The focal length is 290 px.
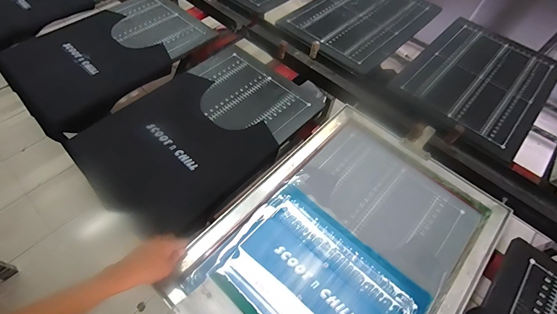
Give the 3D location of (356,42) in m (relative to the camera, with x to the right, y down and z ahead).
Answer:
(0.275, -0.403, 1.041)

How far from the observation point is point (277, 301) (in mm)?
556

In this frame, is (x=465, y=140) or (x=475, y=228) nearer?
(x=475, y=228)

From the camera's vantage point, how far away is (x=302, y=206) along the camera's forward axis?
2.202 ft

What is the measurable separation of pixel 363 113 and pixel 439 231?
1.153ft

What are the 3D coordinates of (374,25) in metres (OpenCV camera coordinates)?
(0.359, -0.494, 1.109)

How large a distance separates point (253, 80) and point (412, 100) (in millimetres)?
483

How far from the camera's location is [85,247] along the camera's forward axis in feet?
4.461

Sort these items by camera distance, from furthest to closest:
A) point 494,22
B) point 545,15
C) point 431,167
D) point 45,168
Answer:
point 494,22 → point 545,15 → point 45,168 → point 431,167

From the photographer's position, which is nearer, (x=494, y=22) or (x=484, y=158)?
(x=484, y=158)

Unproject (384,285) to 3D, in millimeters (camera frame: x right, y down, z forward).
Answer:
(215, 262, 588)

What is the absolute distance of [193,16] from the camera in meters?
1.080

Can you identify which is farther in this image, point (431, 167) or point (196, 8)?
point (196, 8)

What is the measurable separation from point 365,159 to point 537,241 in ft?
4.220

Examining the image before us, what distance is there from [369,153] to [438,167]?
0.535 feet

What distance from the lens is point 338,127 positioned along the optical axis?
2.594ft

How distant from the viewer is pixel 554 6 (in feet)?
5.661

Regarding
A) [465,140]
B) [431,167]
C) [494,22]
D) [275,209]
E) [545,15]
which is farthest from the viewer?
[494,22]

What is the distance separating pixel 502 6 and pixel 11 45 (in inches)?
100.25

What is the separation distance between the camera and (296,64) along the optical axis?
36.66 inches

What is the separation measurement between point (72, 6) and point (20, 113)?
102.0cm

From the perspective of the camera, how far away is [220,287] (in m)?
0.539

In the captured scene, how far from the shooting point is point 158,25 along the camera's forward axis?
996 millimetres
